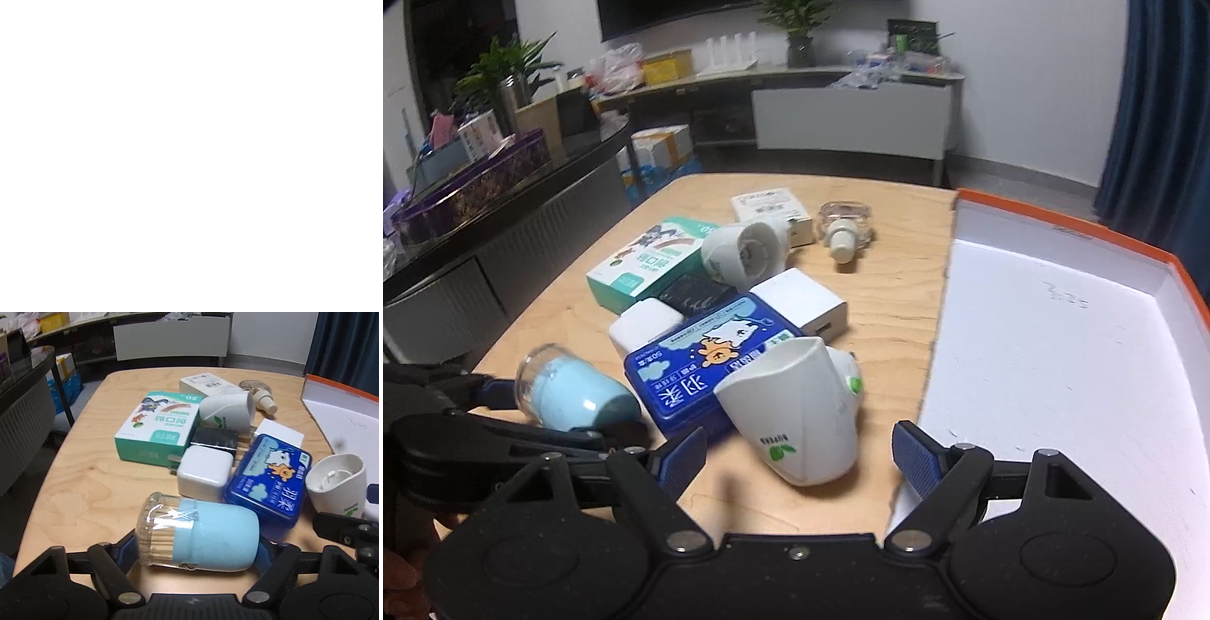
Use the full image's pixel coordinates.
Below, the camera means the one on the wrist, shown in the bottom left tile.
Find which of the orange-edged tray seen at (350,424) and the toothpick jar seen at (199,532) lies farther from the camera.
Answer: It's the orange-edged tray.
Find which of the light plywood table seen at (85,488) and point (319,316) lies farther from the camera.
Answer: It's point (319,316).
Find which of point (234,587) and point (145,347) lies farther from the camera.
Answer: It's point (145,347).
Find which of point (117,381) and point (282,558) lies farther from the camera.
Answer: It's point (117,381).
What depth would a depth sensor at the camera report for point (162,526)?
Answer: Around 4.5 inches.
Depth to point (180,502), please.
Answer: It's about 4.9 inches away.
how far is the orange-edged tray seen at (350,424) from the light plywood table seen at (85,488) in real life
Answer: roughly 15.8 inches
